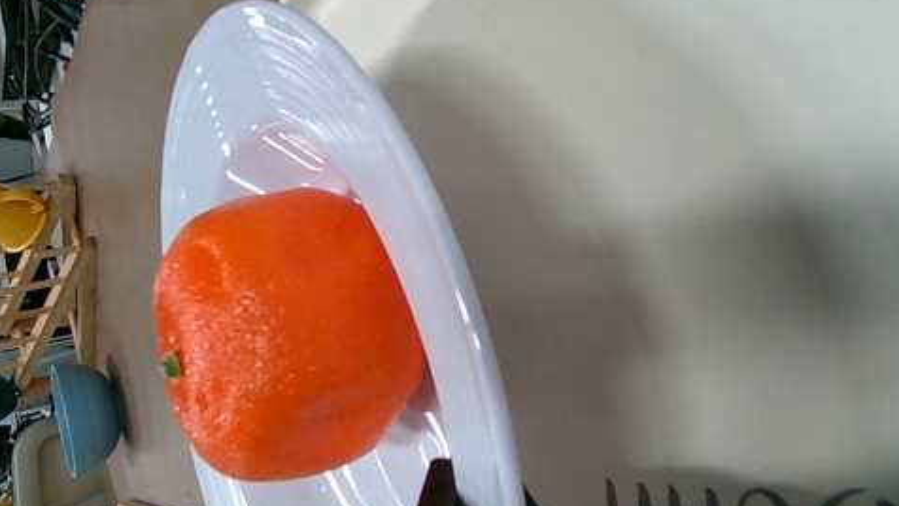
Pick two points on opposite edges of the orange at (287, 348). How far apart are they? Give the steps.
Actual size ≈ 6.9 cm
Edge pixels: (238, 201), (328, 469)
Apparent size = √((328 − 238)² + (469 − 201)²) = 283 px
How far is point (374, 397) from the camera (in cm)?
17.2
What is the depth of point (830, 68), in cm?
12.5
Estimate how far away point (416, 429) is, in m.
0.209
